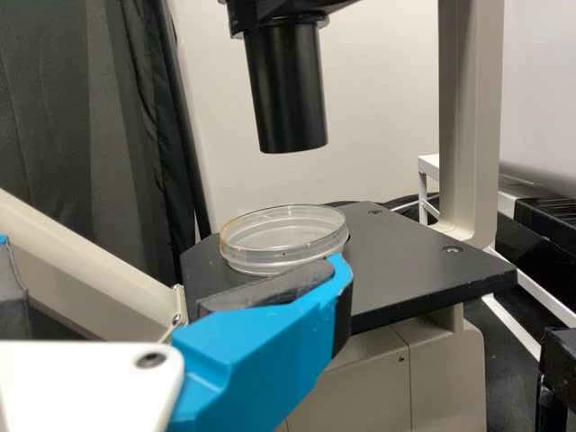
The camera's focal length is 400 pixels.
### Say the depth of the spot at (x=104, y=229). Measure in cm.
77.1

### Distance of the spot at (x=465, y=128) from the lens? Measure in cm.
28.0

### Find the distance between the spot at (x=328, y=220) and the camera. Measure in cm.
27.4

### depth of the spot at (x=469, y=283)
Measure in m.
0.215

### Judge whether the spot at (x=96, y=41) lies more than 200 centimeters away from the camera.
No.

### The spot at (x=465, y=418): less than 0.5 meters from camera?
Yes.

